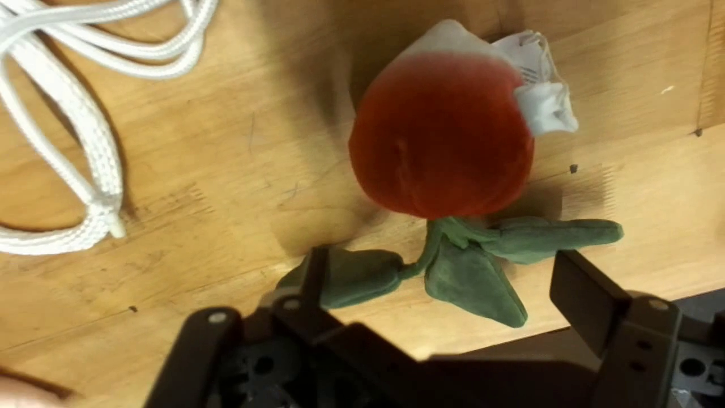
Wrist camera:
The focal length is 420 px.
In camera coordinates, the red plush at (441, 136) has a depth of 14.4 centimetres.
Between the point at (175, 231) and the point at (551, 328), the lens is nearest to the point at (175, 231).
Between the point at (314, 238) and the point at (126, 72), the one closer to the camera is the point at (126, 72).
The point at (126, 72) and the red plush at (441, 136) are 14.4 centimetres apart.
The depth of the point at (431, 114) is 14.5 centimetres.
